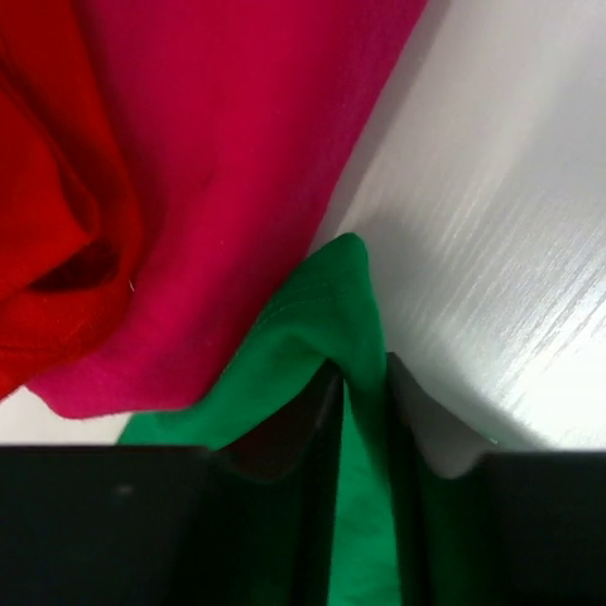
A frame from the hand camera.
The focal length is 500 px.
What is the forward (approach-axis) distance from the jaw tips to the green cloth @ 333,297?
1.3 cm
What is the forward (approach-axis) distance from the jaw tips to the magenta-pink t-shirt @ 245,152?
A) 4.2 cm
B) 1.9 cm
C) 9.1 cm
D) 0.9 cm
B)
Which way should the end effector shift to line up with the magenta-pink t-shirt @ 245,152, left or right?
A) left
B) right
A)
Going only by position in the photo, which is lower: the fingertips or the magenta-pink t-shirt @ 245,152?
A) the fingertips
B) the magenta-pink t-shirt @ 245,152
A)
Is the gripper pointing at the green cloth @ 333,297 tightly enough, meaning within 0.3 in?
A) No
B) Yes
A)
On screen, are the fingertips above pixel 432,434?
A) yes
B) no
A)
